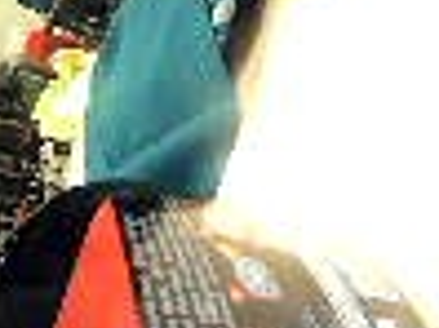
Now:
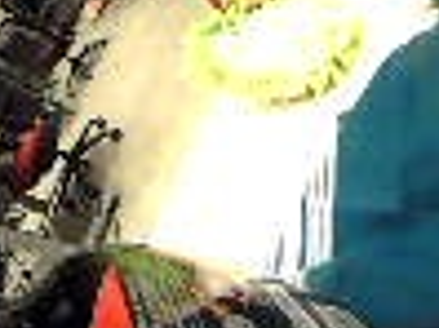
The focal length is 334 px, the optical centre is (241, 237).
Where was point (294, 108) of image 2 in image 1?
hidden
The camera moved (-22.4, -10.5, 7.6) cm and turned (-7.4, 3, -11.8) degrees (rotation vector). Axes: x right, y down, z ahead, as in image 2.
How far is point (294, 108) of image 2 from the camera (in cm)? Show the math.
Match in image 1: hidden, so can't triangulate
Depth by eye ≈ 32.0 cm
